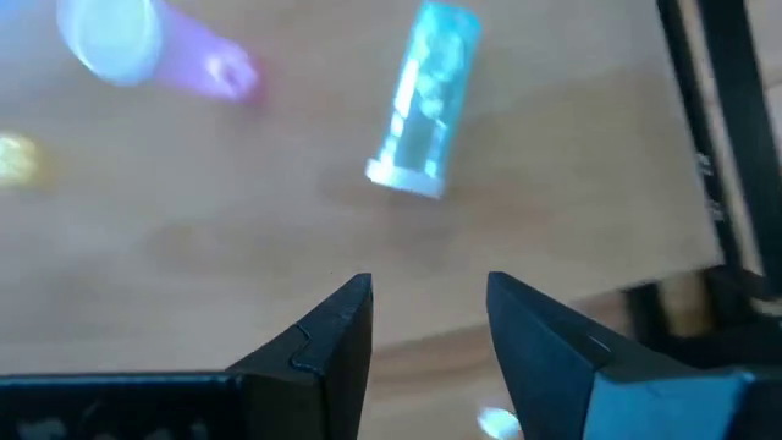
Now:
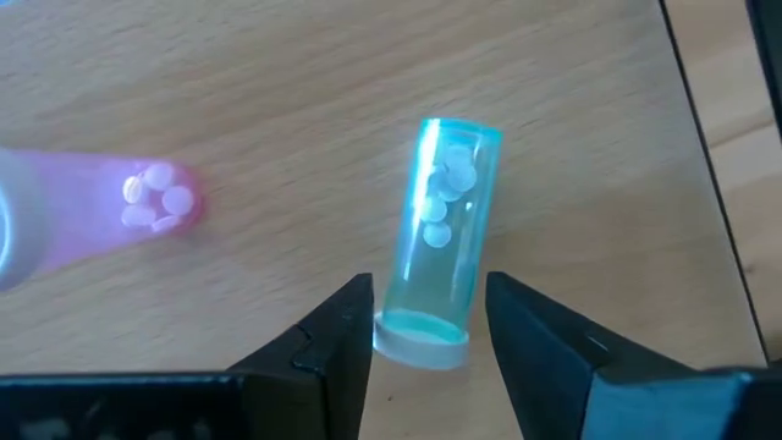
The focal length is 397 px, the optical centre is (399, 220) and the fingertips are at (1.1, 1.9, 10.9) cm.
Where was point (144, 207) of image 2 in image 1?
[223, 81]
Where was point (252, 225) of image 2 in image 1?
[298, 100]
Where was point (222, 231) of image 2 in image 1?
[277, 106]
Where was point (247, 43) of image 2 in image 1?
out of view
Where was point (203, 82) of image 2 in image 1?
out of view
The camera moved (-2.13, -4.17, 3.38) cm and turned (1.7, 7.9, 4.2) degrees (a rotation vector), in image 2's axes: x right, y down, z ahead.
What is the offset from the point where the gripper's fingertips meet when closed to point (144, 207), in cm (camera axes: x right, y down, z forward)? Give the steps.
Match in image 1: (223, 81)
Lens distortion: small
Corrected for the turn = (223, 81) rotated by (-1.7, -7.9, -4.2) degrees = (145, 100)
Disparity in y = 100 - 207 = -107 px
Pixels from centre = 100 - 220 = -120 px
Depth = (focal length * move down - pixels from centre * move ahead) / disparity = (397 * (-4.17) - (-120) * 3.38) / (-107) = (-1655.49 - (-405.6)) / (-107) = -1249.89 / (-107) = 11.7 cm
Right of the camera = (x - centre x) * depth / focal length = (144 - 399) * 11.7 / 397 = -7.5 cm
Down from the camera = (y - centre y) * depth / focal length = (207 - 220) * 11.7 / 397 = -0.4 cm
From the fingertips = (right, down, depth) - fingertips = (-7.5, -0.4, 11.7) - (1.1, 1.9, 10.9) = (-8.6, -2.3, 0.8) cm
Between the fingers? no
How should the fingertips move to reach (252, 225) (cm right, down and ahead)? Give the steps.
Match in image 1: (298, 100)
Lens distortion: small
Corrected for the turn = (298, 100) rotated by (-1.7, -7.9, -4.2) degrees = (230, 117)
Disparity in y = 117 - 225 = -108 px
Pixels from centre = 117 - 220 = -103 px
Depth = (focal length * move down - pixels from centre * move ahead) / disparity = (397 * (-4.17) - (-103) * 3.38) / (-108) = (-1655.49 - (-348.14)) / (-108) = -1307.35 / (-108) = 12.1 cm
Right of the camera = (x - centre x) * depth / focal length = (252 - 399) * 12.1 / 397 = -4.5 cm
Down from the camera = (y - centre y) * depth / focal length = (225 - 220) * 12.1 / 397 = 0.2 cm
From the fingertips = (right, down, depth) - fingertips = (-4.5, 0.2, 12.1) - (1.1, 1.9, 10.9) = (-5.6, -1.7, 1.2) cm
Between the fingers? no
